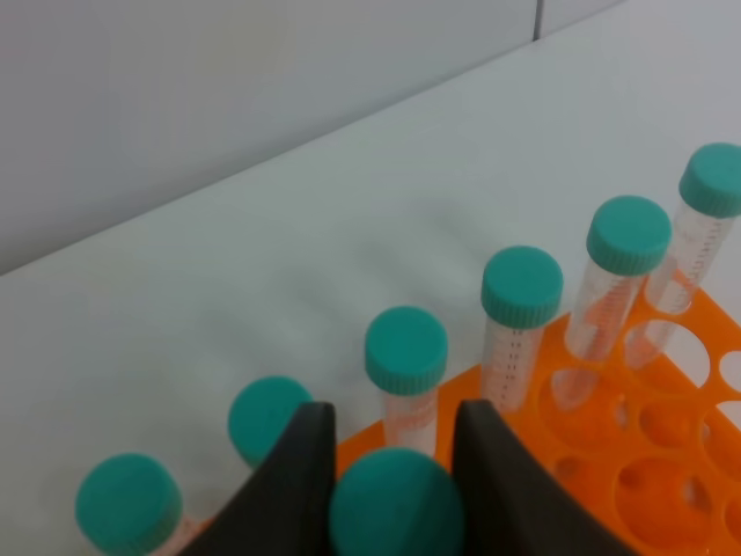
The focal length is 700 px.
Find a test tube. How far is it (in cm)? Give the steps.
Position in the image: (405, 338)
Endpoints: (368, 374), (438, 383)
Size in the image = √((438 − 368)² + (383 − 374)²) = 71 px
Actual size ≈ 1.7 cm
Distance = focal length × actual size ÷ size in the image = 700 × 1.7 ÷ 71 = 16.8 cm
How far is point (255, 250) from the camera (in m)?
0.365
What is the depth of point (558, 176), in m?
0.388
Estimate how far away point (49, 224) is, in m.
0.376
